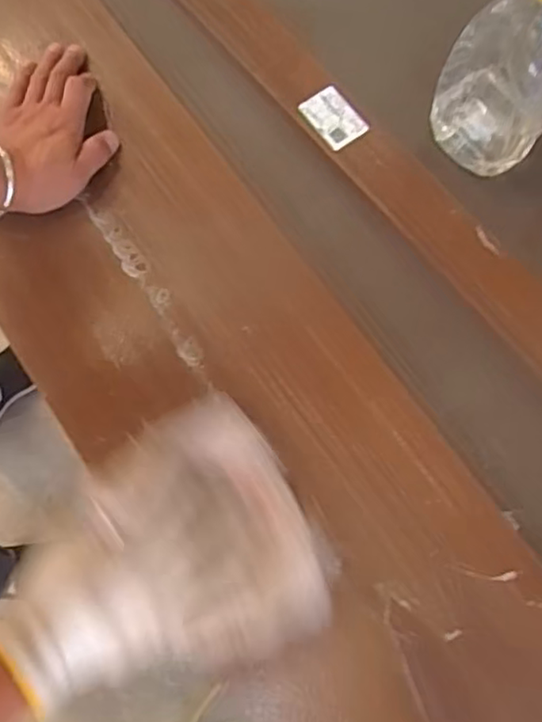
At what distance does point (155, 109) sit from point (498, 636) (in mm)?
541

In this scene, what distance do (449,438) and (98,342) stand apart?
30.4cm

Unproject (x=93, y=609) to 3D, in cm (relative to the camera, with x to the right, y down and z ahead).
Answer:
(-11.8, 16.8, 41.6)

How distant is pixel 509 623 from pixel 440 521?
87 mm

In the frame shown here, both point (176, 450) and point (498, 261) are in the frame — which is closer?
point (176, 450)

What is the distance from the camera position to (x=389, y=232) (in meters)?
0.537

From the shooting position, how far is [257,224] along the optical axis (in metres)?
0.548

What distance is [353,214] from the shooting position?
1.777ft

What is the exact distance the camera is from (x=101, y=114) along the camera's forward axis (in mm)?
567

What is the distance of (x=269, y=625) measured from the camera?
1.468 ft

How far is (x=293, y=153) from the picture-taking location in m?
0.565

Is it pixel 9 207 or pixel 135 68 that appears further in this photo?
pixel 135 68

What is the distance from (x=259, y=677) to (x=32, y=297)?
0.360m

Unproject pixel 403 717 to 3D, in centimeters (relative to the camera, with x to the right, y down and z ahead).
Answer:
(9.8, 25.8, 44.1)

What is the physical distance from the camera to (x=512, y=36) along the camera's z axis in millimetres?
472

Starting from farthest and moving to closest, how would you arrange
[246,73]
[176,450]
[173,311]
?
[246,73]
[173,311]
[176,450]

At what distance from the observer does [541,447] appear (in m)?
0.494

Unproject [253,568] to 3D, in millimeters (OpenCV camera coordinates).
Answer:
(-12, 151, 448)

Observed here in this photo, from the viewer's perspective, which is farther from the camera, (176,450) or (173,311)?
(173,311)

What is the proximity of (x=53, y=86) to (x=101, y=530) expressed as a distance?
1.287ft

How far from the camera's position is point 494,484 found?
489 millimetres

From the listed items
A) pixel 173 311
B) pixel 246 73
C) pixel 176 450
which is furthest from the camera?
pixel 246 73

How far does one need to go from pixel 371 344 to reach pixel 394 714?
0.280 m
